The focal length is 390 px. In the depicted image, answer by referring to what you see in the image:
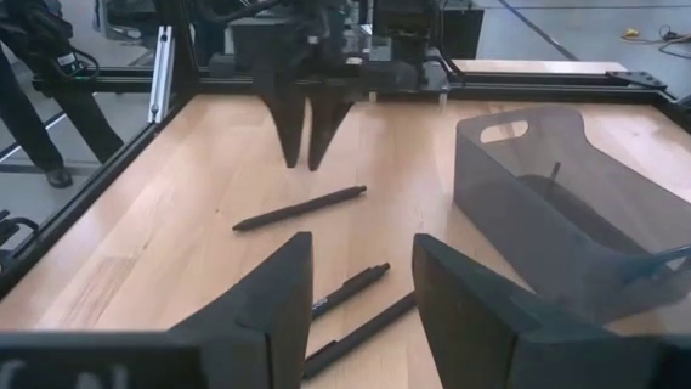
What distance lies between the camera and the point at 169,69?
1.911ft

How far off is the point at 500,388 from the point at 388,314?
0.774 feet

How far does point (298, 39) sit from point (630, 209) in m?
0.335

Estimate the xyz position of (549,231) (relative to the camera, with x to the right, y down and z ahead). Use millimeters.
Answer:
(147, 27, 289)

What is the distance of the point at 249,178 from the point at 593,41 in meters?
3.798

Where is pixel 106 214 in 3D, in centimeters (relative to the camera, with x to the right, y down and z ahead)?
(-24.9, 2.1, 39.8)

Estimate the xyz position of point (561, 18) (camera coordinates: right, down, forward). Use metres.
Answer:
(2.100, -1.709, 3.862)

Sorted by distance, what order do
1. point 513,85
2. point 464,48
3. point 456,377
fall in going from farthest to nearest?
point 464,48 → point 513,85 → point 456,377

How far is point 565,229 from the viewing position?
10.77 inches

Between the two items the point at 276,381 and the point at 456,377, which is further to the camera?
the point at 456,377

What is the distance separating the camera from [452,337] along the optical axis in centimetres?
8.8

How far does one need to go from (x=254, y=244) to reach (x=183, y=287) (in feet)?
0.233

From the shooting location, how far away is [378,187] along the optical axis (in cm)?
43.5

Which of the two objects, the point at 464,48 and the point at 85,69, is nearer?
the point at 85,69

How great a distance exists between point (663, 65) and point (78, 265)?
3.726 m

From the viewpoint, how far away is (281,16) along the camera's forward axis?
28.7 centimetres

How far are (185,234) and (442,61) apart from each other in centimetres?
47.6

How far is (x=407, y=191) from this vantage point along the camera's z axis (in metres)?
0.429

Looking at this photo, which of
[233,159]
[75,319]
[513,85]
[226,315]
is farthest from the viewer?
[513,85]

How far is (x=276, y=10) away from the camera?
0.303 meters

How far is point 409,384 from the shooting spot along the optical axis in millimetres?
259

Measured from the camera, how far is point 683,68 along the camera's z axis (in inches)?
112.03

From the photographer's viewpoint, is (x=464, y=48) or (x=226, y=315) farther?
(x=464, y=48)
